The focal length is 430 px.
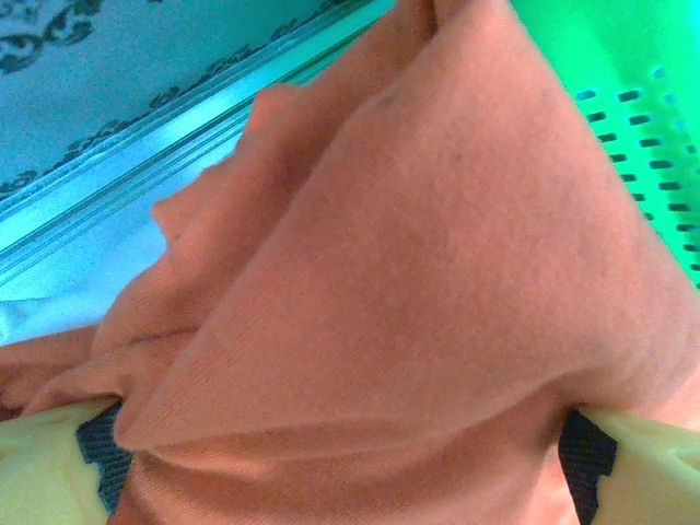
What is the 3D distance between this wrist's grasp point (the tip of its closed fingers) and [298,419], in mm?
19

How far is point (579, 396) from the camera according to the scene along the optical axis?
0.288 ft

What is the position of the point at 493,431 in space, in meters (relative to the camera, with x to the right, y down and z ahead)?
(0.031, 0.034, 0.088)

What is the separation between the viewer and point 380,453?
0.086 metres

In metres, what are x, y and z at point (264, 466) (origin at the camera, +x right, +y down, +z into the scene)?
(-0.016, 0.041, 0.088)

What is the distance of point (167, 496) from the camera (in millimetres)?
88

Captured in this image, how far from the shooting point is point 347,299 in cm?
7.3

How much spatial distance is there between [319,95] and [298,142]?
0.010m

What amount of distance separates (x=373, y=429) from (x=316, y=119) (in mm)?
60

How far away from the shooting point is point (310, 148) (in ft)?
0.279

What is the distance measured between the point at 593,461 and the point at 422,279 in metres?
0.052

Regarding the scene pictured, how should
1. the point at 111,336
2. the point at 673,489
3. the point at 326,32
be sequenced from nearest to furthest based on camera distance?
1. the point at 673,489
2. the point at 111,336
3. the point at 326,32

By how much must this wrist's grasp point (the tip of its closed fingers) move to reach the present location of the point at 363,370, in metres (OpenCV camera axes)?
(0.003, -0.016, -0.018)

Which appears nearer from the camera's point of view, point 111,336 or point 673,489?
point 673,489

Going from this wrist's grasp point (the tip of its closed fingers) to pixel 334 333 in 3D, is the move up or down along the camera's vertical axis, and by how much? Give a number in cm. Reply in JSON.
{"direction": "up", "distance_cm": 2.3}

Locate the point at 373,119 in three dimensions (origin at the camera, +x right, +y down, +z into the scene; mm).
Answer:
(5, -23, 69)

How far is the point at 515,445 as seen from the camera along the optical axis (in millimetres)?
89

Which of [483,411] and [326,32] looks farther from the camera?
[326,32]

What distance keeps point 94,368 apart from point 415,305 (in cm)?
6.7

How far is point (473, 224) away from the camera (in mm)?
69

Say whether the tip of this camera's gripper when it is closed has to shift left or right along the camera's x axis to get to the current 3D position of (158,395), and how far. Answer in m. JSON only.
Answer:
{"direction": "left", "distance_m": 0.034}

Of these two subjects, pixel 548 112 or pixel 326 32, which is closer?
pixel 548 112

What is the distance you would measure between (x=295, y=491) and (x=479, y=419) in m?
0.041

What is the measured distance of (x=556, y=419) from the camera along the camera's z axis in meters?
0.091

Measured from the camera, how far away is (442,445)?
8.8cm

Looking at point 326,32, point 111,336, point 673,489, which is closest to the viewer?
point 673,489
